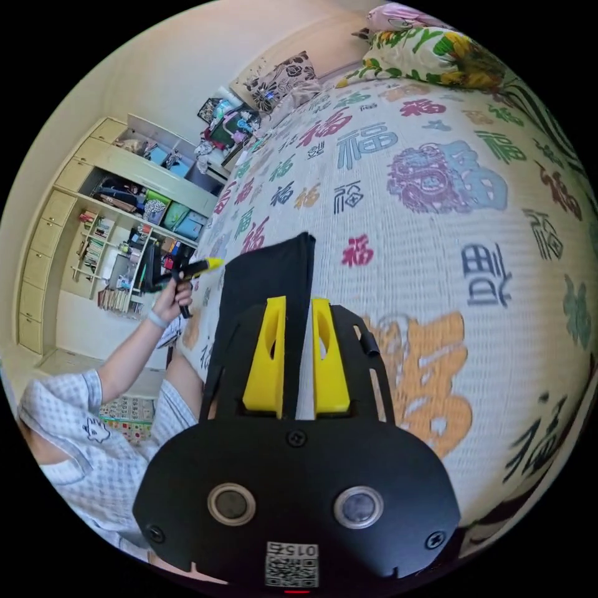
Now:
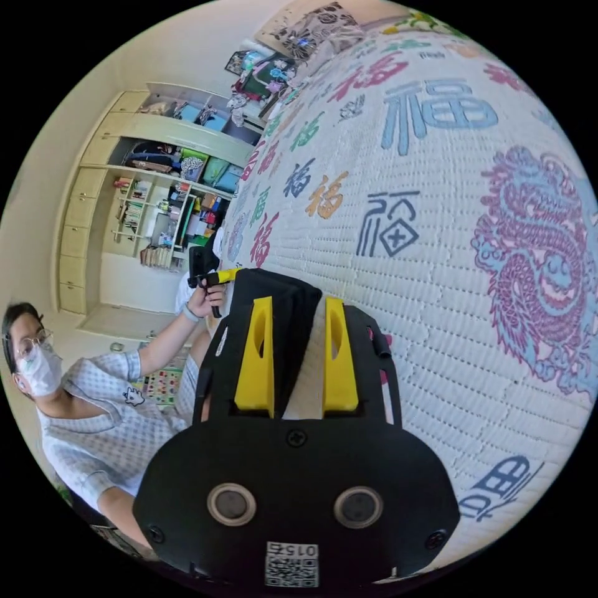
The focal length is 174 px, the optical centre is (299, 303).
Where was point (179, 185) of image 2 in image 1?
[141, 227]
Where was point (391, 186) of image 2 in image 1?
[346, 182]
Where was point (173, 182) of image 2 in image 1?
[136, 222]
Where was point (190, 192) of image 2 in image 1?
[151, 234]
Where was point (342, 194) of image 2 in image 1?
[319, 192]
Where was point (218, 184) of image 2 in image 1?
[178, 229]
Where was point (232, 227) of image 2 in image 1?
[208, 250]
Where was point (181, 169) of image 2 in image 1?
[144, 211]
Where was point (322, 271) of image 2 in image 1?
[314, 229]
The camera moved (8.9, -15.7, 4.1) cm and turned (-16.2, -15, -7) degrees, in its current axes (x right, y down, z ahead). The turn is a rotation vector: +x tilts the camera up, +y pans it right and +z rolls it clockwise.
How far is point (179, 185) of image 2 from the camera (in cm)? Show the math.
In image 1: (141, 227)
Lens distortion: too large to triangulate
Estimated depth ≈ 162.8 cm
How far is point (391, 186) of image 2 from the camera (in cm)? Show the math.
In image 1: (346, 182)
Lens distortion: too large to triangulate
Estimated depth ≈ 12.1 cm
